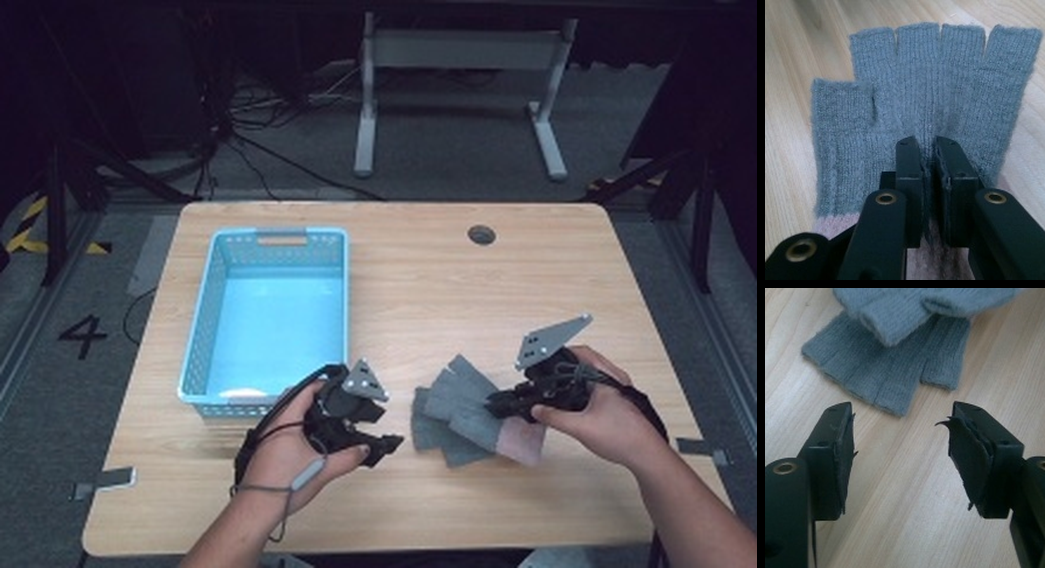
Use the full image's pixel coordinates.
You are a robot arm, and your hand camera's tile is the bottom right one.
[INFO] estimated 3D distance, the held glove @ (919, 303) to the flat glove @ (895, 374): 2.3 inches.
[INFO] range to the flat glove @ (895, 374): 7.8 inches.
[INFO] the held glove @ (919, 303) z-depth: 5.9 inches.
